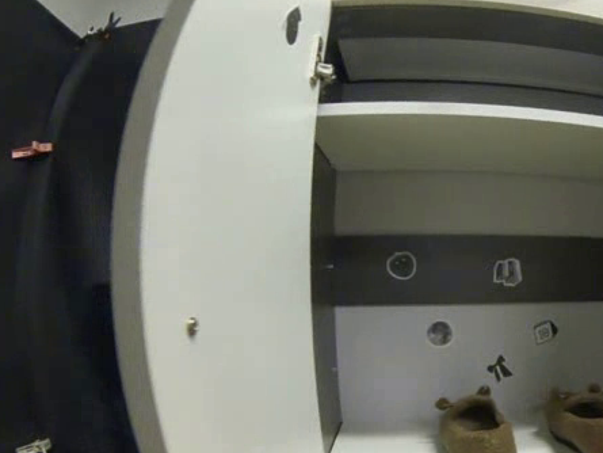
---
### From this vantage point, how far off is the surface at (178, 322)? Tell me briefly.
Somewhere near 174 millimeters.

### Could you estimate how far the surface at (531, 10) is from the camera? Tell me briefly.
415 millimeters from the camera.

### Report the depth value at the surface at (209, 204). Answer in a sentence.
The depth is 212 millimeters.

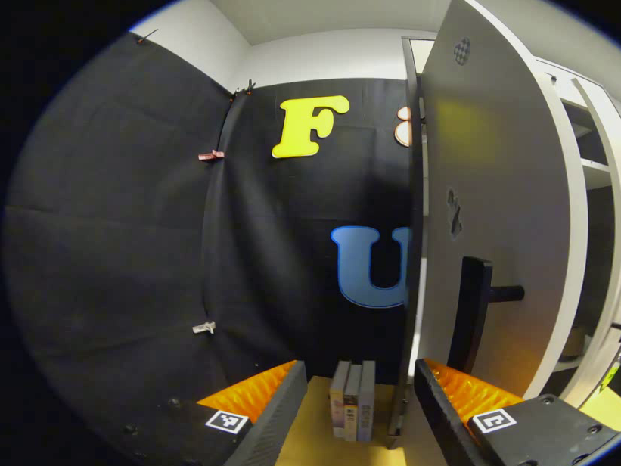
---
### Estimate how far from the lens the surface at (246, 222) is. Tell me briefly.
Roughly 902 millimeters from the viewpoint.

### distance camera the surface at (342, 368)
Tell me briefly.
Maybe 594 millimeters.

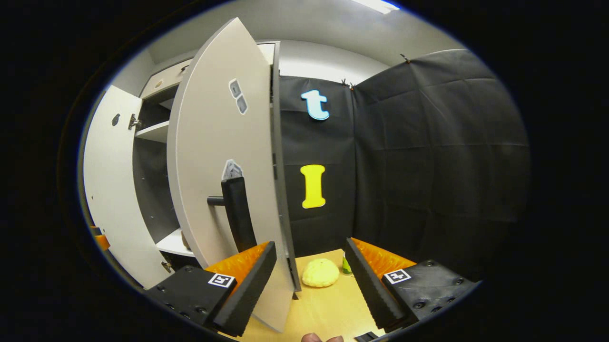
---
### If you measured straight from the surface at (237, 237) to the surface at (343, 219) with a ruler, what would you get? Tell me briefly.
Estimated: 1199 millimeters.

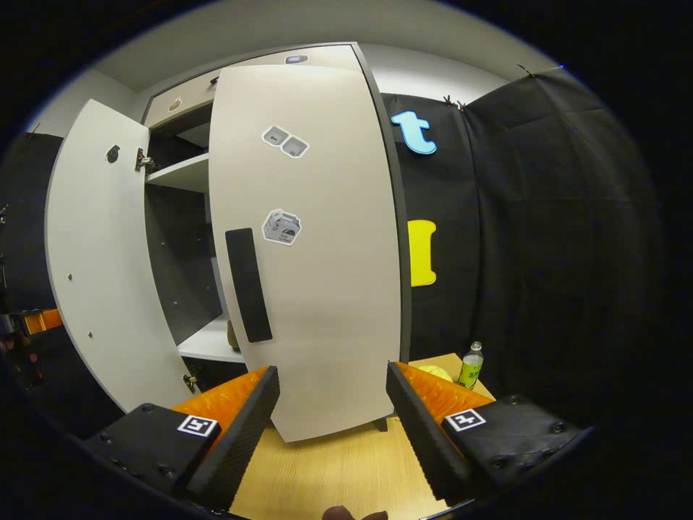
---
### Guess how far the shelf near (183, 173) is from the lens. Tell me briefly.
377 millimeters from the camera.

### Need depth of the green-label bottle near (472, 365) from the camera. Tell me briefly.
About 576 millimeters.

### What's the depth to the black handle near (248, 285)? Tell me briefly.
About 261 millimeters from the camera.

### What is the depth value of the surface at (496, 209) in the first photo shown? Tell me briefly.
Somewhere near 624 millimeters.

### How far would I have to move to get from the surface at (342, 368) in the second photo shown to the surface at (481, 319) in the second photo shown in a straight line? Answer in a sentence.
The distance is about 615 millimeters.

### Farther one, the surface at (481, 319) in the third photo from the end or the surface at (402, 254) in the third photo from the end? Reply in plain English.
The surface at (402, 254) in the third photo from the end.

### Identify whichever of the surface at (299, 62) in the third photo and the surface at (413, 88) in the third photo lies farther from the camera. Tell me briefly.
The surface at (299, 62) in the third photo, by depth.

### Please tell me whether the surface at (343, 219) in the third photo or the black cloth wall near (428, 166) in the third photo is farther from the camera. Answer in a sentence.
The surface at (343, 219) in the third photo lies farther out.

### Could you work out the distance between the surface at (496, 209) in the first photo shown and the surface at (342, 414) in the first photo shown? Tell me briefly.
~445 millimeters

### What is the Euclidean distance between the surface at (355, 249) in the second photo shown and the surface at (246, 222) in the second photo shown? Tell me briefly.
427 millimeters

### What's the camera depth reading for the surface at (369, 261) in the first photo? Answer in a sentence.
It's 651 millimeters away.

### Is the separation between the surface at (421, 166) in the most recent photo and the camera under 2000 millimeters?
yes

